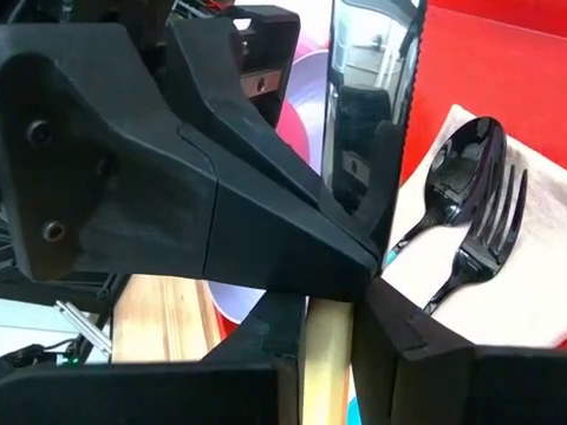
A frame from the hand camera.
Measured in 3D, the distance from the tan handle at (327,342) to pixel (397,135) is 5 centimetres.
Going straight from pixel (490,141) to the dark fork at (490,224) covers 4 centimetres.
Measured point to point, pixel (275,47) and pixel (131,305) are 67 centimetres apart.
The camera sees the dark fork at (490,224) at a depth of 20 centimetres.
